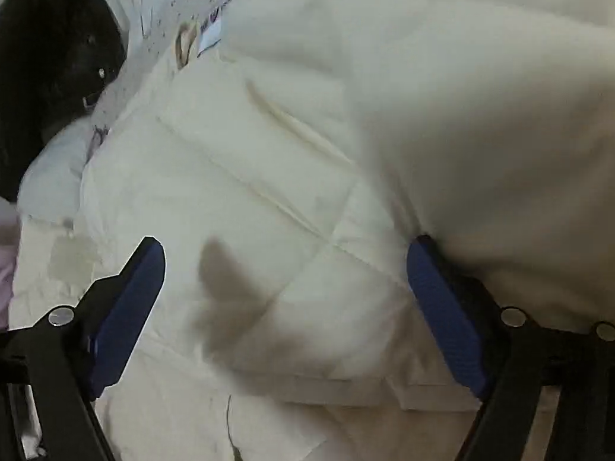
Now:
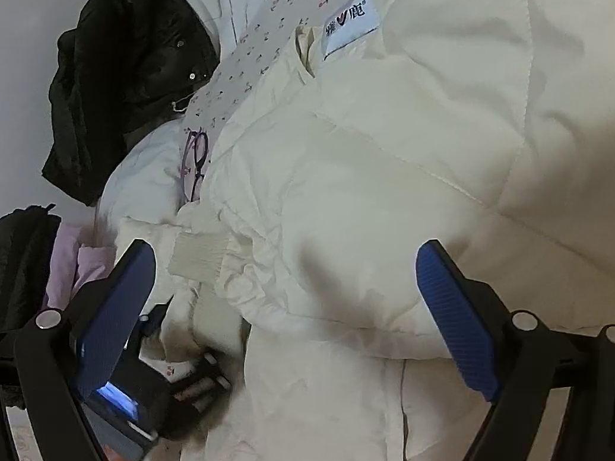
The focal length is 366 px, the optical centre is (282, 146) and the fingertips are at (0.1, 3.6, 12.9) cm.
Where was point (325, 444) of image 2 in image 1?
out of view
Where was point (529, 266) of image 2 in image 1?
[369, 304]
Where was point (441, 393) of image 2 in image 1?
[270, 430]
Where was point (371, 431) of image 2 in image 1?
[207, 459]
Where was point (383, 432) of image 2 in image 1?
out of view
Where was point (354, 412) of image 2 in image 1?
[192, 438]
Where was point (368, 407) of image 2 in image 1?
[202, 435]
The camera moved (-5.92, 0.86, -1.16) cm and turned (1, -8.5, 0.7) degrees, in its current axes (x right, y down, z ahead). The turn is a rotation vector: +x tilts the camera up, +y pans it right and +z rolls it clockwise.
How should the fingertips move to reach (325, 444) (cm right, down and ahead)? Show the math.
In image 1: out of view, so can't triangulate
Estimated depth ≈ 16.7 cm
Right of the camera ≈ 2.6 cm
Down from the camera ≈ 18.2 cm
Offset = (right, down, depth) - fingertips = (2.6, 18.2, 16.7) - (0.1, 3.6, 12.9) = (2.5, 14.6, 3.8) cm
If I closed now, would that point be between the fingertips? no
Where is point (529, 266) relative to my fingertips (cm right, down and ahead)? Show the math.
In image 1: (369, 304)
Lens distortion: too large to triangulate
Estimated depth ≈ 11.4 cm
Right of the camera ≈ 9.7 cm
Down from the camera ≈ 4.7 cm
Offset = (right, down, depth) - fingertips = (9.7, 4.7, 11.4) - (0.1, 3.6, 12.9) = (9.6, 1.1, -1.5) cm
If I closed now, would that point be between the fingertips? no
